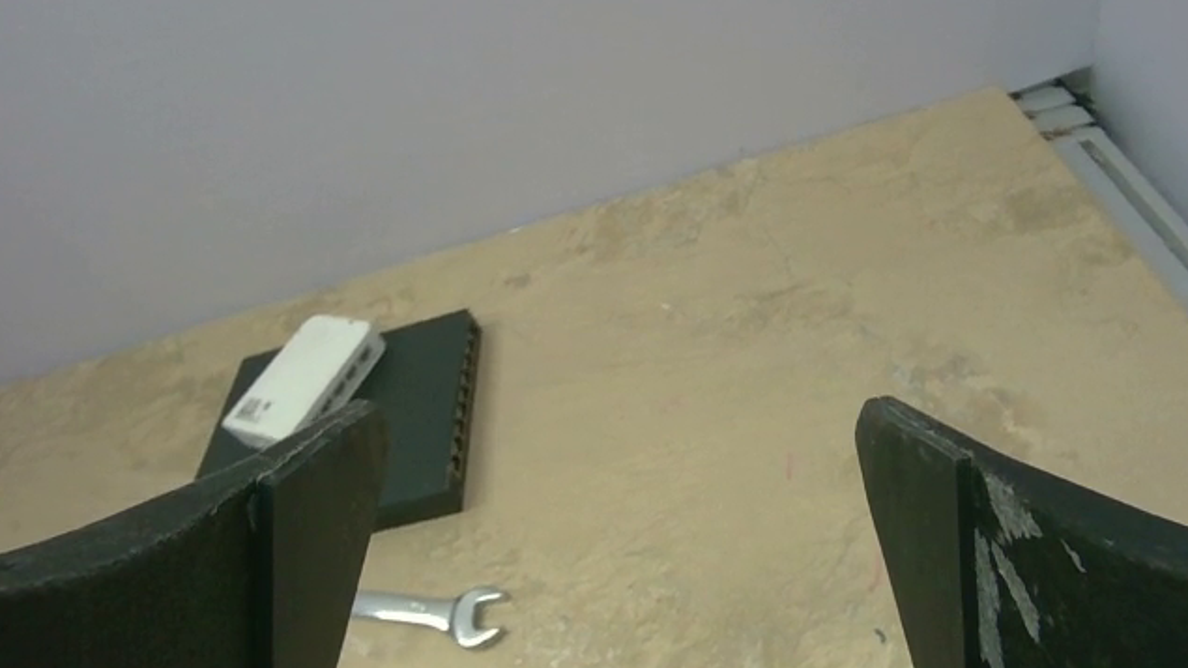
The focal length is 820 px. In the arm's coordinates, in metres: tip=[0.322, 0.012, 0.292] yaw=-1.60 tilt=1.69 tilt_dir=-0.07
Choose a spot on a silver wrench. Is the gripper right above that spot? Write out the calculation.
Silver wrench: at (423, 616)
Spot straight below the gripper: below the image
Gap right in the image ~ -0.211 m
Gap up in the image ~ 0.135 m
Image right, in the arm's axes = (cos(yaw), sin(yaw)) = (cos(-1.60), sin(-1.60)) = (-0.029, -1.000)
Image up, in the arm's axes = (-sin(yaw), cos(yaw)) = (1.000, -0.029)
Move = gap right * image right + gap up * image up = -0.211 * (-0.029, -1.000) + 0.135 * (1.000, -0.029) = (0.141, 0.207) m
Target = tip + move = (0.322, 0.012) + (0.141, 0.207) = (0.463, 0.219) m
Length of the move = sqrt(0.141**2 + 0.207**2) = 0.250 m
Lined up (within 0.02 m)? 0.250 >= 0.02, so no
